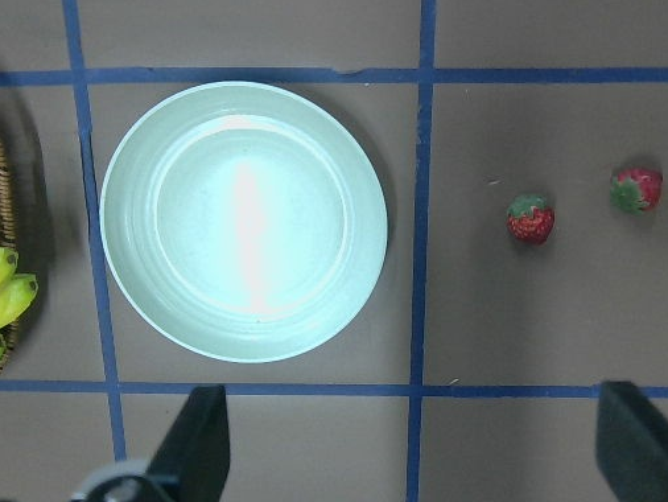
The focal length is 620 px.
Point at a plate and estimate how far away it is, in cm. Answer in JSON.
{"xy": [243, 208], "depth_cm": 44.0}
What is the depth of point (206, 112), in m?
0.414
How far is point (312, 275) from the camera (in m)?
0.451
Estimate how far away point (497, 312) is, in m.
0.464
